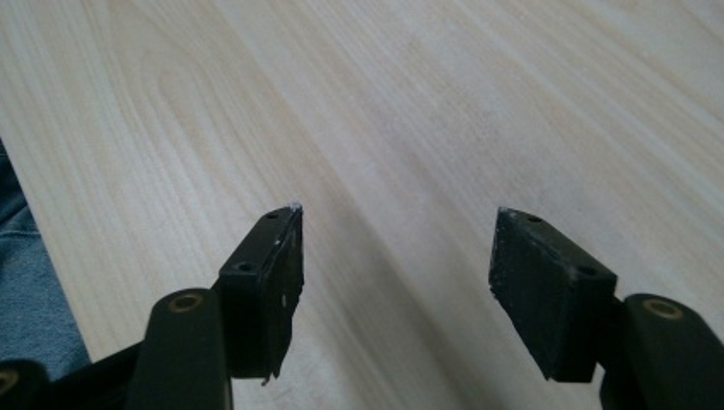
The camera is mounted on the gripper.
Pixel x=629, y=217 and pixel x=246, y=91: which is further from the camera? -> Pixel x=246, y=91.
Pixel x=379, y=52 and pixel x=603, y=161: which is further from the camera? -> Pixel x=379, y=52.
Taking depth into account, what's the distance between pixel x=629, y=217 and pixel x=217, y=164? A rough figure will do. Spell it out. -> One hundred forty-six millimetres.
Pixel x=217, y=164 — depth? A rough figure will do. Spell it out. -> One hundred forty-three millimetres.
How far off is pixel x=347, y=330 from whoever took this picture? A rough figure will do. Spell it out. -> One hundred twenty-three millimetres.
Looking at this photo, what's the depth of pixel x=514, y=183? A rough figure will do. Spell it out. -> One hundred twenty-nine millimetres.
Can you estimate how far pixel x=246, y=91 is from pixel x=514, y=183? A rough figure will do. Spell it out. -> One hundred nine millimetres.
